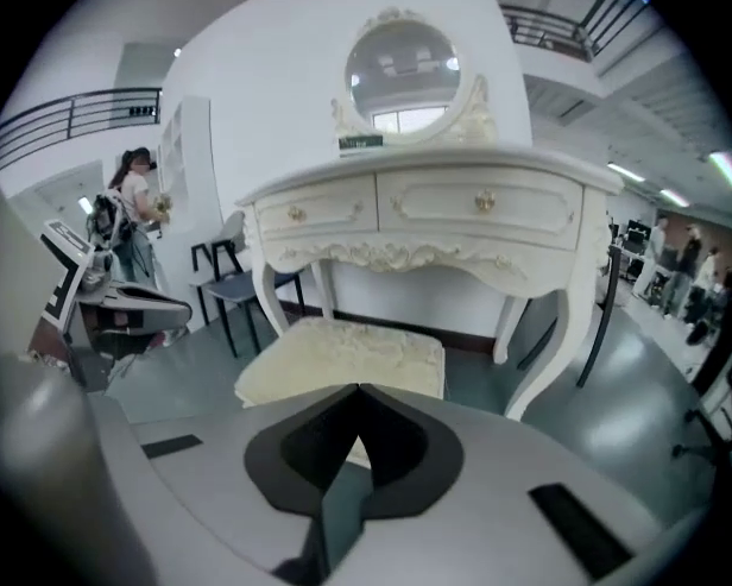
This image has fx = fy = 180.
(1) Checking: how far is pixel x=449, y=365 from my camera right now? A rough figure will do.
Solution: 30 inches
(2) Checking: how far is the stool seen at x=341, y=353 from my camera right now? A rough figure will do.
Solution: 12 inches
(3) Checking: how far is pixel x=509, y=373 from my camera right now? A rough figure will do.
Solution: 26 inches
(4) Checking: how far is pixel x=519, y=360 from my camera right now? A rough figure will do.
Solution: 27 inches
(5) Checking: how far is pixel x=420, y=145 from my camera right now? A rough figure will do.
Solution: 10 inches
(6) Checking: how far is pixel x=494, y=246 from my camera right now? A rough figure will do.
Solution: 11 inches
